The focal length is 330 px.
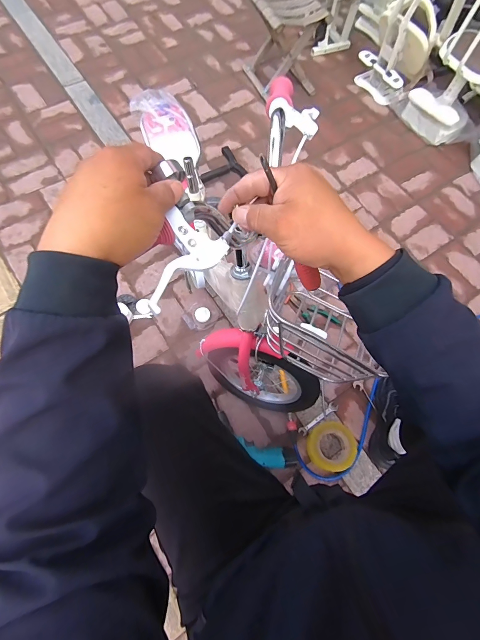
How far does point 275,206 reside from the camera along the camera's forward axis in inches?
11.66

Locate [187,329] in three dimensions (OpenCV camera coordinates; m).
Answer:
(-0.166, 0.031, 1.037)

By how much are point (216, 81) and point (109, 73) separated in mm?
496

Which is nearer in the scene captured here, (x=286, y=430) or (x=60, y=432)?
(x=60, y=432)

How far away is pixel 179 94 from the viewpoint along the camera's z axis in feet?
4.877

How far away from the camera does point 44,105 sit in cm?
141.1

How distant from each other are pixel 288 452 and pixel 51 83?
182.3 cm

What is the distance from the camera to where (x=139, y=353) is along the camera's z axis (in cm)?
101.3

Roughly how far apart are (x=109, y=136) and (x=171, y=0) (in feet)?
3.550

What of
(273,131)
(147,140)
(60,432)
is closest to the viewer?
(60,432)

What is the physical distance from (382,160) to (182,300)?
1.026 m

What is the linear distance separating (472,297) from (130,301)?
1.162 m

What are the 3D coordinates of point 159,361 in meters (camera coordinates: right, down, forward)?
(-0.249, 0.128, 1.012)

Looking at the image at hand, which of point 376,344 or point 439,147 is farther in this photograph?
point 439,147

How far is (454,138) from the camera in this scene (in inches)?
56.17

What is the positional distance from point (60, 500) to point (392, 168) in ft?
5.165

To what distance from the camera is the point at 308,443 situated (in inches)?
35.99

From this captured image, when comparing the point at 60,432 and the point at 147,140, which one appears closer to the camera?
the point at 60,432

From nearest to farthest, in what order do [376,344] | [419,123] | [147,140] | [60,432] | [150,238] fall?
[60,432] < [150,238] < [376,344] < [147,140] < [419,123]

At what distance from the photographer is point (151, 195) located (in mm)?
273

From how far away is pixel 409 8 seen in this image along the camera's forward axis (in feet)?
4.224

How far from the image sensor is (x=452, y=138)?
4.668 feet

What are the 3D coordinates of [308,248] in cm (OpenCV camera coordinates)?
(6.1, -6.4, 29.0)
